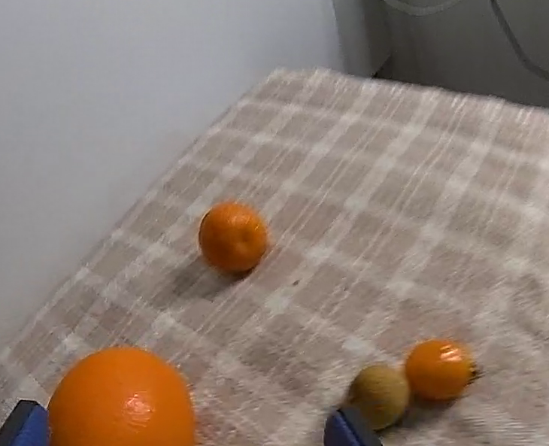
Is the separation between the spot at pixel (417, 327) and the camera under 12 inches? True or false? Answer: True
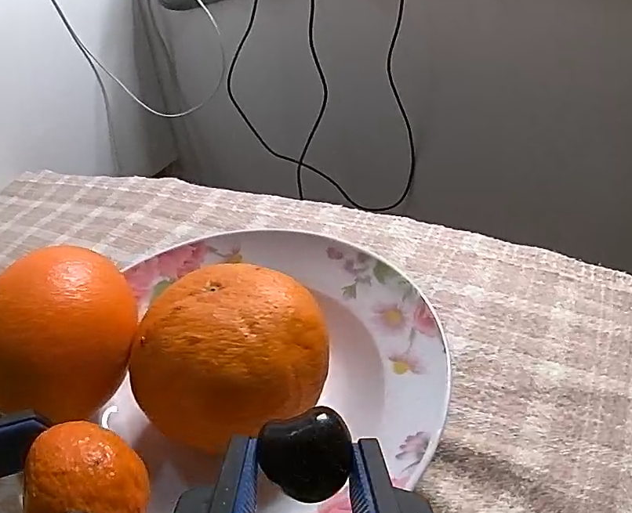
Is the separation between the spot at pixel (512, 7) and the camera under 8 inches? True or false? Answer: False
